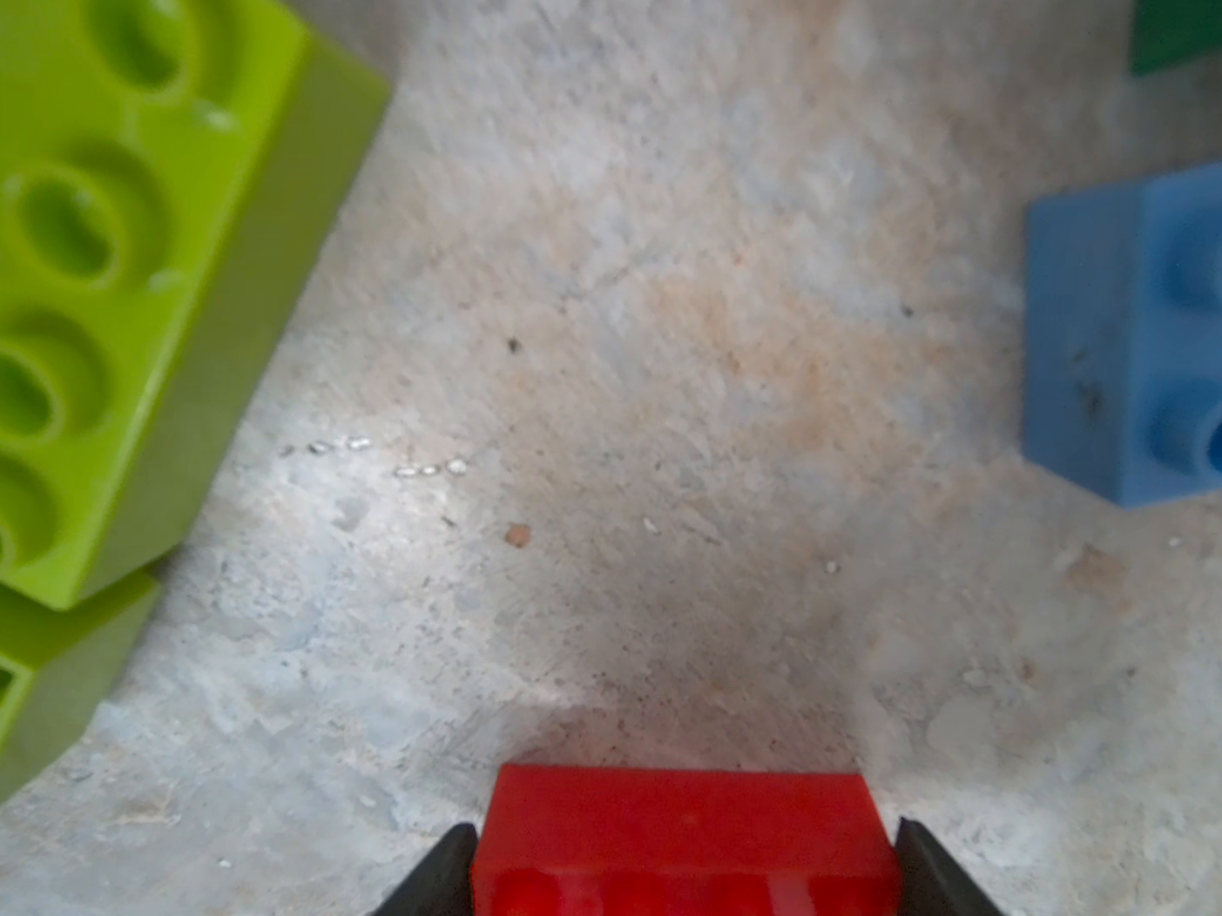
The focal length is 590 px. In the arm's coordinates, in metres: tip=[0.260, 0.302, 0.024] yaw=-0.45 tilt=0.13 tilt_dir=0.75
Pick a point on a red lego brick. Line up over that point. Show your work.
Red lego brick: pixel (659, 886)
Where the gripper would land: (683, 844)
Offset right in the picture ≈ -0.003 m
Offset up in the picture ≈ 0.007 m, after correcting for the viewing angle (in raw pixels, the point is below the landing spot)
Picture right, in the arm's axes = (cos(yaw), sin(yaw)) = (cos(-0.45), sin(-0.45)) = (0.900, -0.435)
Picture up, in the arm's axes = (-sin(yaw), cos(yaw)) = (0.435, 0.900)
Move = offset right × picture right + offset up × picture up = -0.003 × (0.900, -0.435) + 0.007 × (0.435, 0.900) = (0.000, 0.008) m
Goal = tip + move = (0.260, 0.302) + (0.000, 0.008) = (0.260, 0.310) m
Distance to move = √(0.000² + 0.008²) = 0.008 m
Lined up before moving (within 0.02 m)? 0.008 < 0.02, so yes
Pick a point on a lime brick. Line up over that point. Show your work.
Lime brick: pixel (119, 124)
Where the gripper would land: (683, 844)
Offset right in the picture ≈ -0.050 m
Offset up in the picture ≈ 0.091 m
Picture right, in the arm's axes = (cos(yaw), sin(yaw)) = (cos(-0.45), sin(-0.45)) = (0.900, -0.435)
Picture up, in the arm's axes = (-sin(yaw), cos(yaw)) = (0.435, 0.900)
Move = offset right × picture right + offset up × picture up = -0.050 × (0.900, -0.435) + 0.091 × (0.435, 0.900) = (-0.005, 0.104) m
Goal = tip + move = (0.260, 0.302) + (-0.005, 0.104) = (0.255, 0.406) m
Distance to move = √((-0.005)² + 0.104²) = 0.104 m
Lined up before moving (within 0.02 m)? 0.104 ≥ 0.02, so no
